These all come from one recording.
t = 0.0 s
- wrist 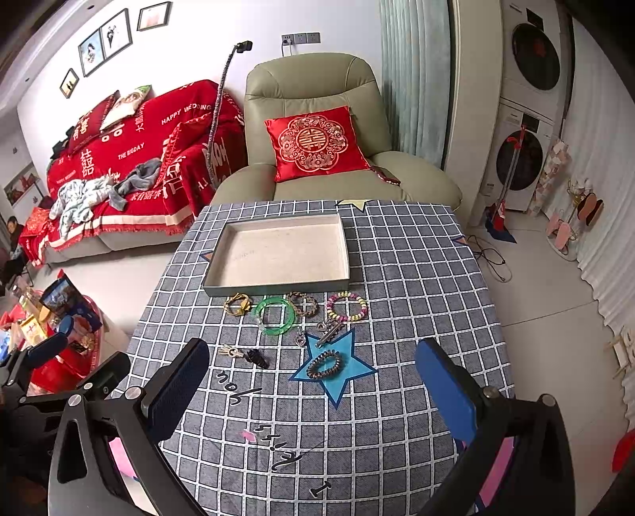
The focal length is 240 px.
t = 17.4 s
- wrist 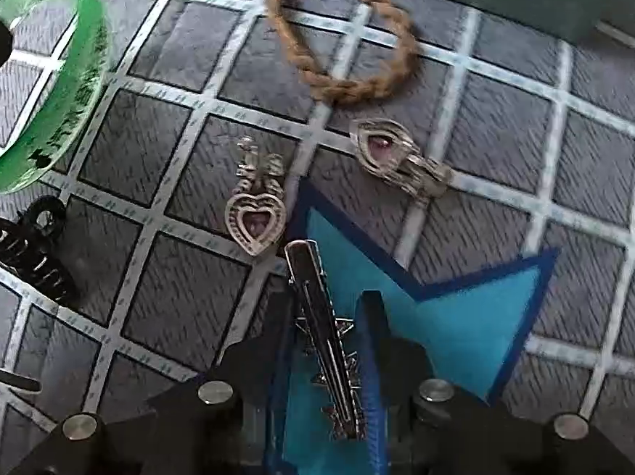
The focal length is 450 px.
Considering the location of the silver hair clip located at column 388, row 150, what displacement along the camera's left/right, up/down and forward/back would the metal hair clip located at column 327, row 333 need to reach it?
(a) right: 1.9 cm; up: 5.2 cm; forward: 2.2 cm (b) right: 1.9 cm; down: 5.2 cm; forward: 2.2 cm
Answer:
(a)
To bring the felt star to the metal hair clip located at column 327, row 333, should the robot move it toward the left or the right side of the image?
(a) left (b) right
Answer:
(a)
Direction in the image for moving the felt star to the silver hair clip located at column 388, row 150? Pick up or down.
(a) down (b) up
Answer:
(b)
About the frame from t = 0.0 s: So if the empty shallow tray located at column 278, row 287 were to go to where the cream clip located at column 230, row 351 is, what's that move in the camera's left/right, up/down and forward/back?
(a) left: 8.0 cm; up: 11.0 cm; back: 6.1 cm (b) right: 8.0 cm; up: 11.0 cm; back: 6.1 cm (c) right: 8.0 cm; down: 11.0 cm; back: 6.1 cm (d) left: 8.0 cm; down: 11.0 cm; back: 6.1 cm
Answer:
(d)
